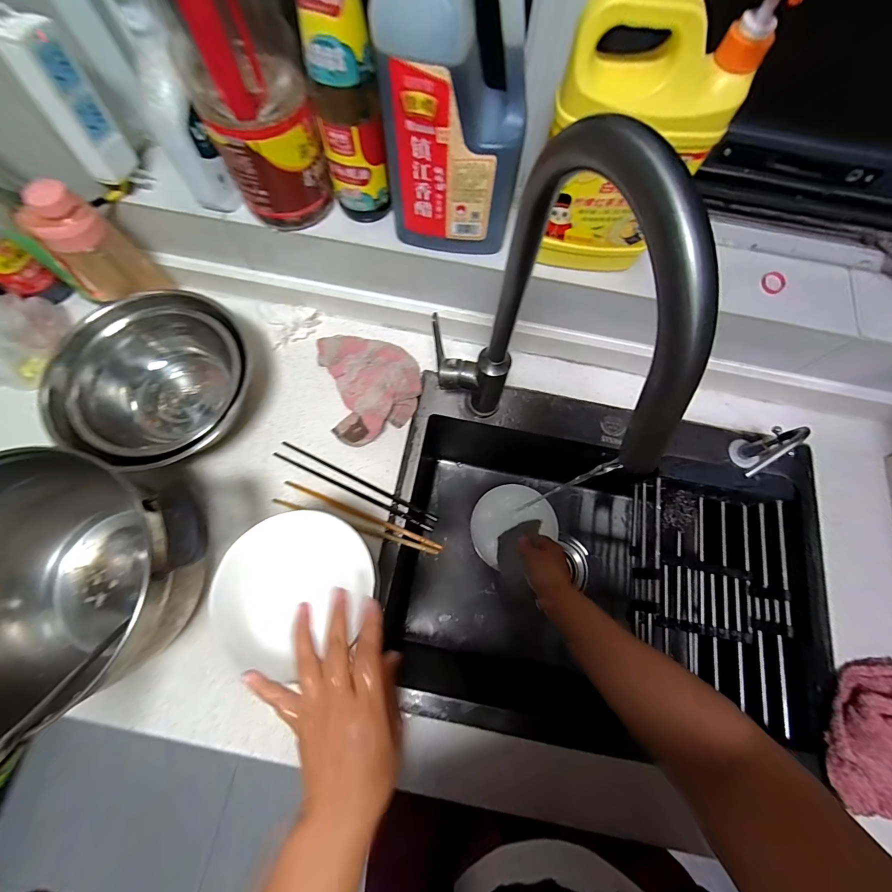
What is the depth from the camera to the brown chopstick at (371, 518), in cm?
50.3
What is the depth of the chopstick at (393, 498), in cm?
51.6
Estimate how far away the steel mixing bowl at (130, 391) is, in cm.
49.6
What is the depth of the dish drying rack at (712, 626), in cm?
53.5
